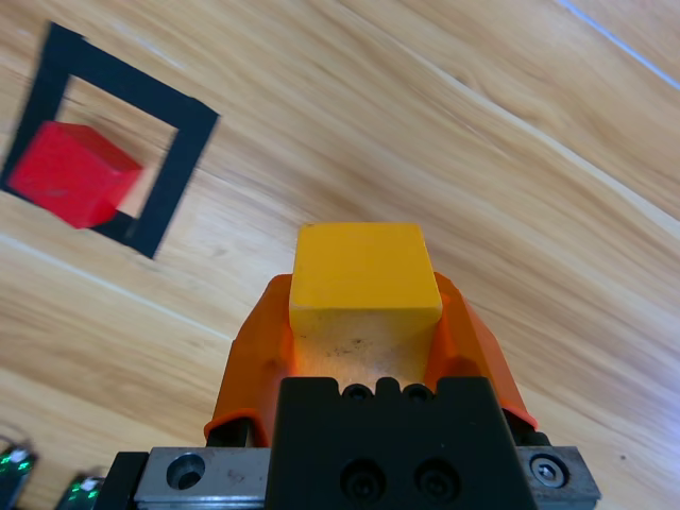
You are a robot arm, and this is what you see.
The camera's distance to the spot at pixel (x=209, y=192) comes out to 260 mm.
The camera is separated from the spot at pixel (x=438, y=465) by 67 mm.
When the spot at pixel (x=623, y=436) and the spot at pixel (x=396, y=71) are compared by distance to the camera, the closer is the spot at pixel (x=396, y=71).
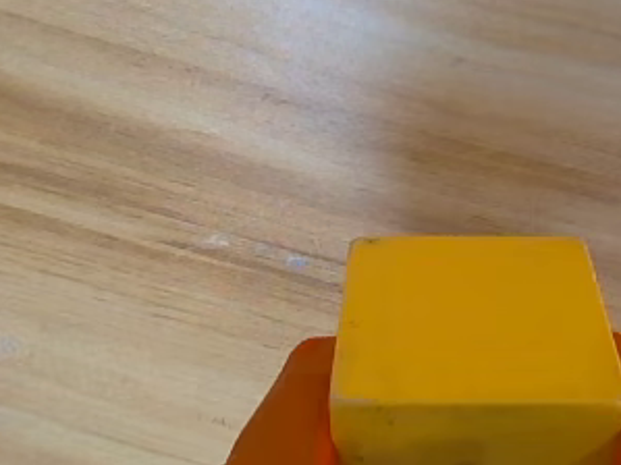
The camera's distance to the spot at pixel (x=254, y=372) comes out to 213 mm.
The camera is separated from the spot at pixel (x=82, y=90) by 187 mm.
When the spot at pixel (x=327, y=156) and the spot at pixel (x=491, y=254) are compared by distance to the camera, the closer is the spot at pixel (x=491, y=254).
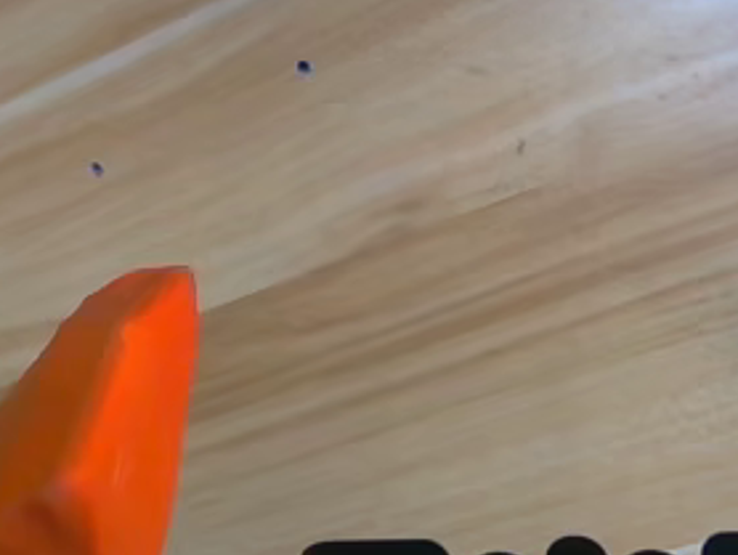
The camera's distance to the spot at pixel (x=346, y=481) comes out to 340 mm.
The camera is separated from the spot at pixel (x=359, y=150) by 274 mm.
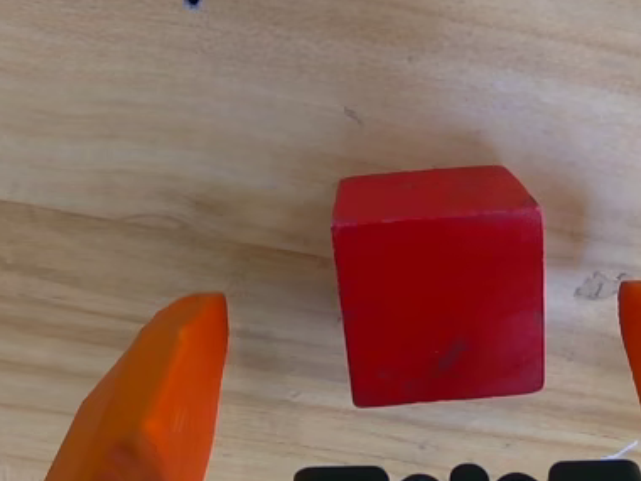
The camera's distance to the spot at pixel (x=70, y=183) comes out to 168 mm.
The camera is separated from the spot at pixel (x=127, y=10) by 154 mm.
